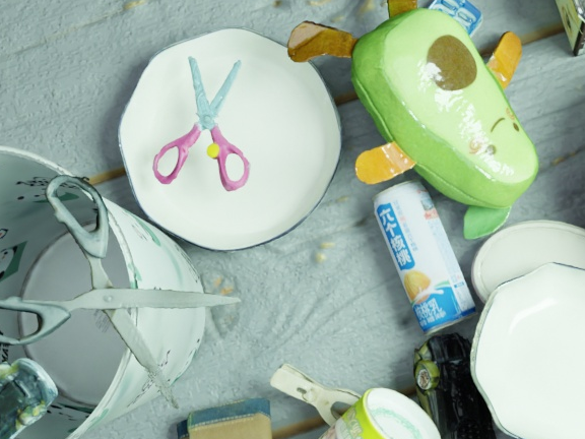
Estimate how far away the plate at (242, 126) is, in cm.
86.5
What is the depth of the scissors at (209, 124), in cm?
83.7
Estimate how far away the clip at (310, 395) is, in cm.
84.7
